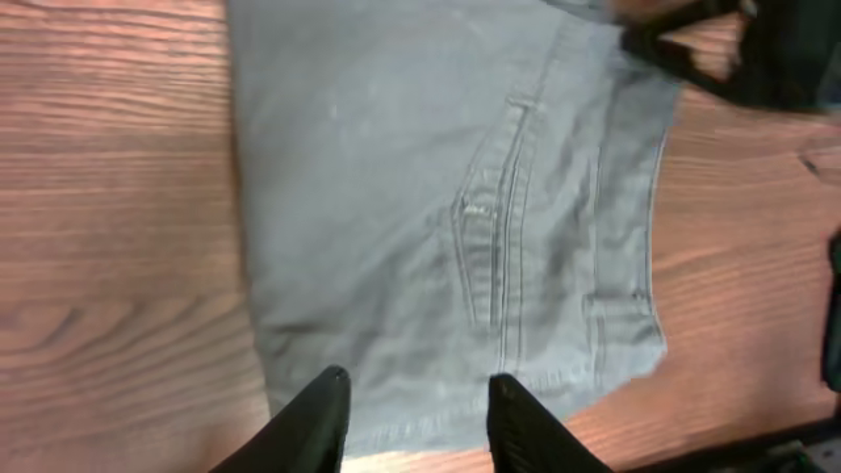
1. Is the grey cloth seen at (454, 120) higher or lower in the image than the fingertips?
In the image, the grey cloth seen at (454, 120) appears higher than the fingertips.
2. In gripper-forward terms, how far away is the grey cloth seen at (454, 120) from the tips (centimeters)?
About 19.8 centimeters along the axis.
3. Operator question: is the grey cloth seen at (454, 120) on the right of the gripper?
Yes
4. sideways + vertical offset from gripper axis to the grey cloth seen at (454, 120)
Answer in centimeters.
Move 2.0 centimeters to the right and 2.1 centimeters up.
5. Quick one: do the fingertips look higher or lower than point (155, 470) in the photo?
In the photo, the fingertips appear higher than point (155, 470).
